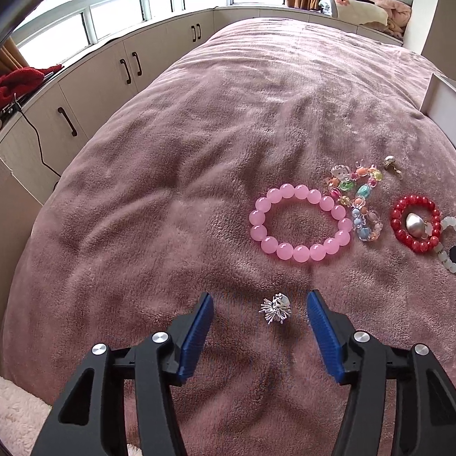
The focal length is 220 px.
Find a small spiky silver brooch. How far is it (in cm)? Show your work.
Location: (276, 309)
Opposite edges: (265, 317), (288, 298)
Apparent size = sqrt((288 - 265)^2 + (317 - 298)^2) = 30 px
Real size ≈ 2.0 cm
Distance from the camera = focal length * real size / apparent size = 220 * 2.0 / 30 = 14.7 cm
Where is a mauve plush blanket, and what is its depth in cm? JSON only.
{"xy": [143, 225], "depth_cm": 14.9}
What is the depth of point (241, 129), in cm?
19.1
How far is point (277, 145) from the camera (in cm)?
18.7
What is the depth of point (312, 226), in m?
0.160
